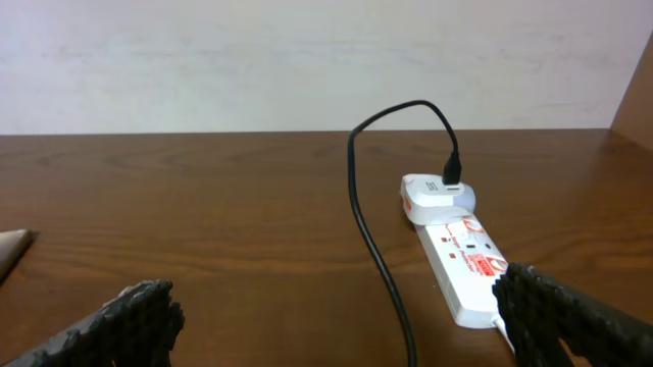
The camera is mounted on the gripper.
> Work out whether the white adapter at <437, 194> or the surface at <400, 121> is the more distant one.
the surface at <400, 121>
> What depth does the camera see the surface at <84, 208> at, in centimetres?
around 41.4 centimetres
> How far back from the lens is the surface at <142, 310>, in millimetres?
around 86 millimetres
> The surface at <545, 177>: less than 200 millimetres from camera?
no
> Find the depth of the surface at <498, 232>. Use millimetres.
around 371 millimetres
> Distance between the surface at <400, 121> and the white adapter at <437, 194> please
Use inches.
around 12.2 inches
